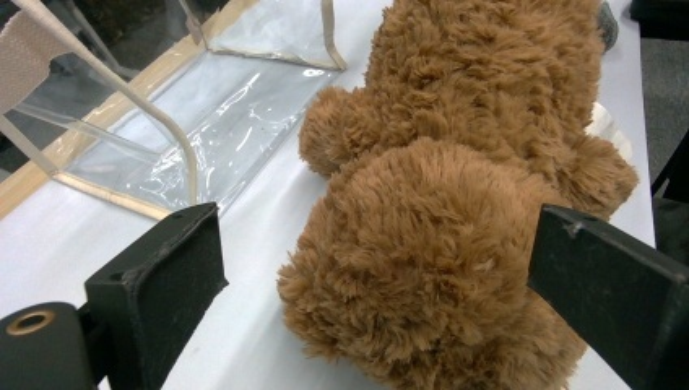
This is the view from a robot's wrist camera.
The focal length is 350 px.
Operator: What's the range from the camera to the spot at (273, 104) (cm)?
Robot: Maybe 37.6 centimeters.
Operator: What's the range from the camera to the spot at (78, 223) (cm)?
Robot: Maybe 30.9 centimeters.
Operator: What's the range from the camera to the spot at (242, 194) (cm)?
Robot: Maybe 30.5 centimeters.
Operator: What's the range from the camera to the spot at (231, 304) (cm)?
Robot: Maybe 24.4 centimeters.
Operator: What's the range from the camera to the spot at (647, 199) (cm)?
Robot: Maybe 25.0 centimeters.
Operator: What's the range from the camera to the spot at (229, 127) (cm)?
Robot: Maybe 36.2 centimeters.
